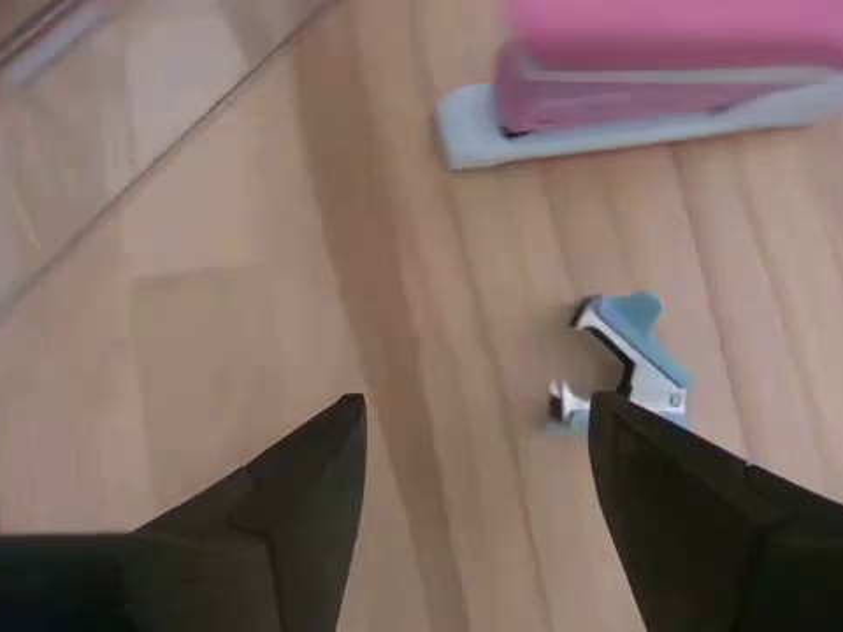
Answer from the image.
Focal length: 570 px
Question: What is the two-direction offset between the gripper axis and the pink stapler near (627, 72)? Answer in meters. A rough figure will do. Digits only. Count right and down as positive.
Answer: (0.05, -0.06)

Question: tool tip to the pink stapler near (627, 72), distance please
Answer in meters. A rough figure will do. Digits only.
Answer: 0.11

